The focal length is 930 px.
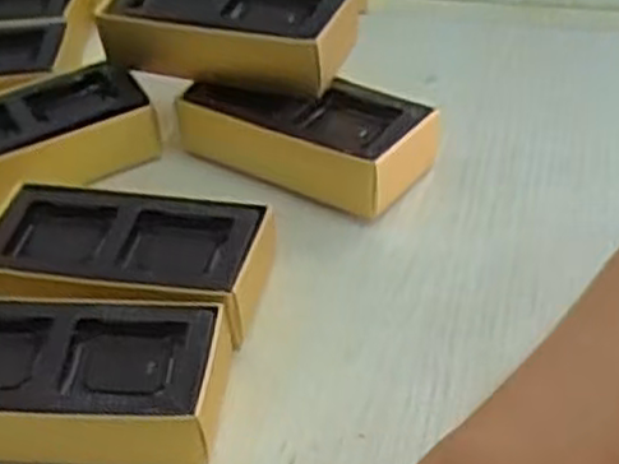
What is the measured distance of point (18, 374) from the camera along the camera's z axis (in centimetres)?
33.4

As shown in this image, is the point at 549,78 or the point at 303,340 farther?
the point at 549,78

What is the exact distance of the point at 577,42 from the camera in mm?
535

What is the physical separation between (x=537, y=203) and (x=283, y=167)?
0.389 ft

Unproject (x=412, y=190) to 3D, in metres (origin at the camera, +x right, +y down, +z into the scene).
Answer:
(0.047, -0.019, 0.431)

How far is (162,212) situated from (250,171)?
7.1 cm

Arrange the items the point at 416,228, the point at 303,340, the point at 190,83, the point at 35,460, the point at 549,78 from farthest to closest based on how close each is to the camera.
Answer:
the point at 549,78 → the point at 190,83 → the point at 416,228 → the point at 303,340 → the point at 35,460

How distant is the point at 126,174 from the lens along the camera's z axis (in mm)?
464

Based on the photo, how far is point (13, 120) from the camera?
45.8cm

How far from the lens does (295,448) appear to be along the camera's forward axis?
1.092 ft

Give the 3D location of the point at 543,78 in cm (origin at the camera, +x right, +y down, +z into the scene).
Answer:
(12.6, -8.2, 51.5)

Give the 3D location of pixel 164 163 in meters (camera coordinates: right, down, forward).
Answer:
(-0.073, -0.034, 0.469)

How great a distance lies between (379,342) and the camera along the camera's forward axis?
1.211ft

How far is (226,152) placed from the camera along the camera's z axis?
17.91 inches

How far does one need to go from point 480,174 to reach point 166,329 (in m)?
0.184

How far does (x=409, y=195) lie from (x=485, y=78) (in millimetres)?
125

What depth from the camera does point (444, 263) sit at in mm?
403

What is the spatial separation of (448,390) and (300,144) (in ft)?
0.443

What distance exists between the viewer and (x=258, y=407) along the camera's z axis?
1.144 ft

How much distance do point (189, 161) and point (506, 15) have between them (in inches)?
8.36

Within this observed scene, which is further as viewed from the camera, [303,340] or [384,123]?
[384,123]

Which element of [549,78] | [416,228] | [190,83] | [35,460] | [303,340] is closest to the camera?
[35,460]

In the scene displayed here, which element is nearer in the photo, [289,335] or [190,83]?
[289,335]
